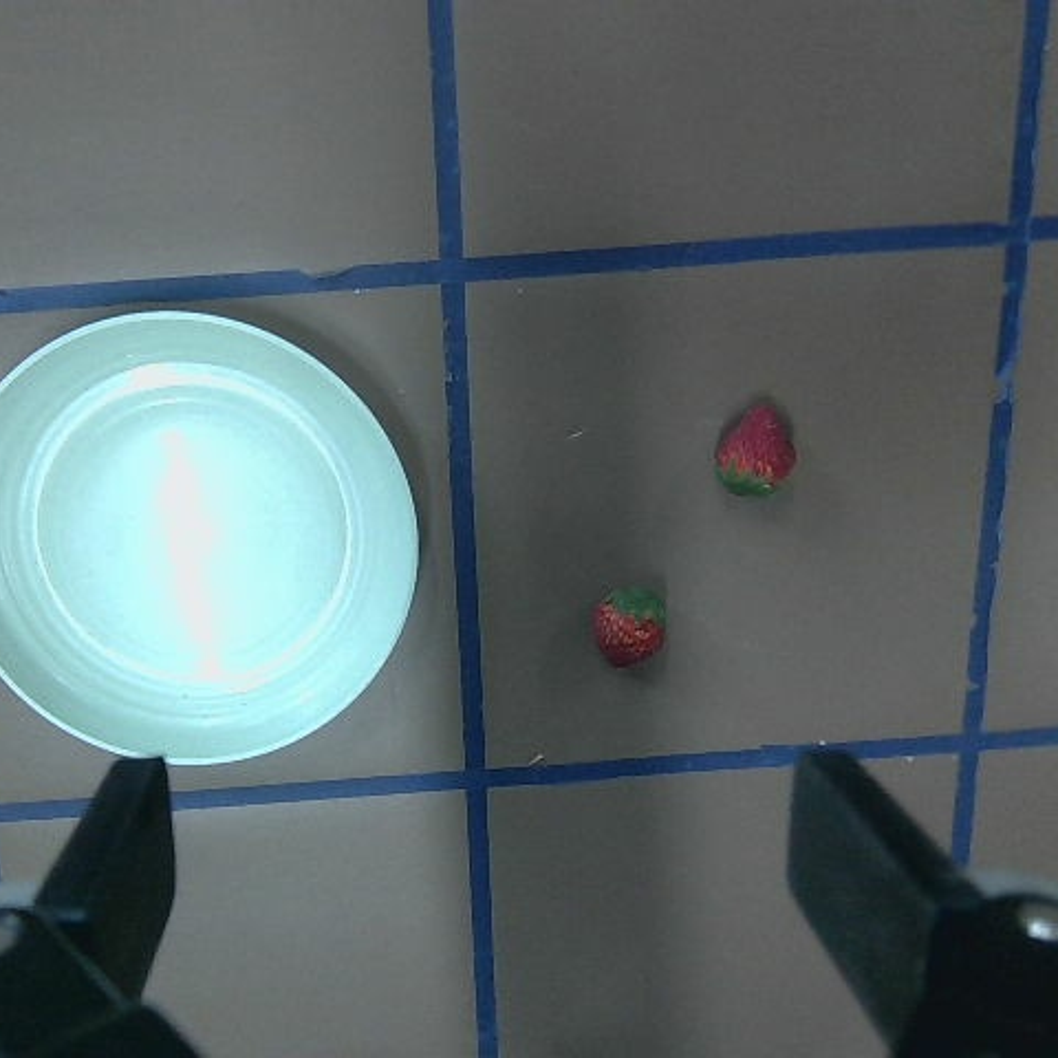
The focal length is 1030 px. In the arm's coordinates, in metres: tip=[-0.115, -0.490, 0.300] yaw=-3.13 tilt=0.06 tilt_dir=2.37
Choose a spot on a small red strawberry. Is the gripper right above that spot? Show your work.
Small red strawberry: at (631, 618)
Spot straight below the gripper: (419, 448)
Offset right in the picture ≈ 0.090 m
Offset up in the picture ≈ -0.072 m
Picture right, in the arm's axes = (cos(yaw), sin(yaw)) = (cos(-3.13), sin(-3.13)) = (-1.000, -0.012)
Picture up, in the arm's axes = (-sin(yaw), cos(yaw)) = (0.012, -1.000)
Move = offset right * picture right + offset up * picture up = 0.090 * (-1.000, -0.012) + (-0.072) * (0.012, -1.000) = (-0.091, 0.071) m
New position = tip + move = (-0.115, -0.490) + (-0.091, 0.071) = (-0.206, -0.419) m
Length of the move = sqrt((-0.091)^2 + 0.071^2) = 0.115 m
Lined up (within 0.02 m)? 0.115 >= 0.02, so no
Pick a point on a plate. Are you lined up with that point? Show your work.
Plate: at (179, 530)
Spot straight below the gripper: (419, 448)
Offset right in the picture ≈ -0.105 m
Offset up in the picture ≈ -0.033 m
Picture right, in the arm's axes = (cos(yaw), sin(yaw)) = (cos(-3.13), sin(-3.13)) = (-1.000, -0.012)
Picture up, in the arm's axes = (-sin(yaw), cos(yaw)) = (0.012, -1.000)
Move = offset right * picture right + offset up * picture up = -0.105 * (-1.000, -0.012) + (-0.033) * (0.012, -1.000) = (0.105, 0.034) m
New position = tip + move = (-0.115, -0.490) + (0.105, 0.034) = (-0.010, -0.456) m
Length of the move = sqrt(0.105^2 + 0.034^2) = 0.110 m
Lined up (within 0.02 m)? 0.110 >= 0.02, so no
